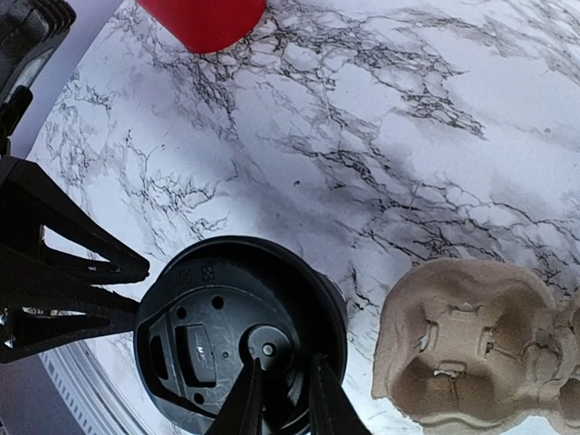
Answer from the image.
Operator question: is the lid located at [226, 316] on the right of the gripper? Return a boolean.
false

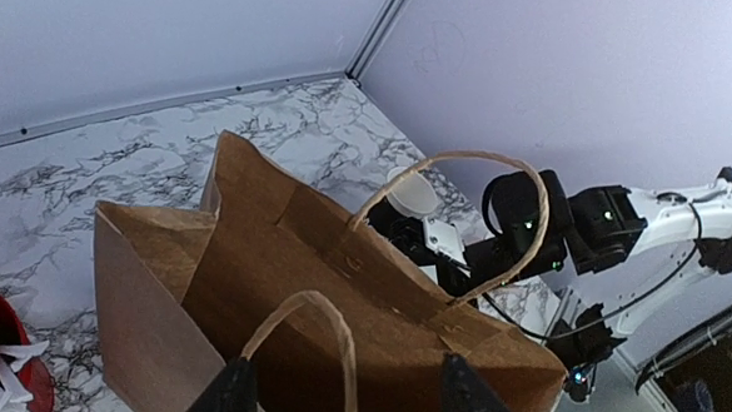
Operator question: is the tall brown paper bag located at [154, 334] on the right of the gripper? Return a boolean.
false

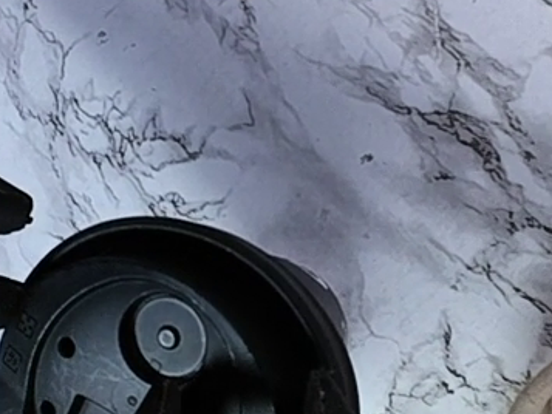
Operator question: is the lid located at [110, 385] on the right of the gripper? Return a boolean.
false

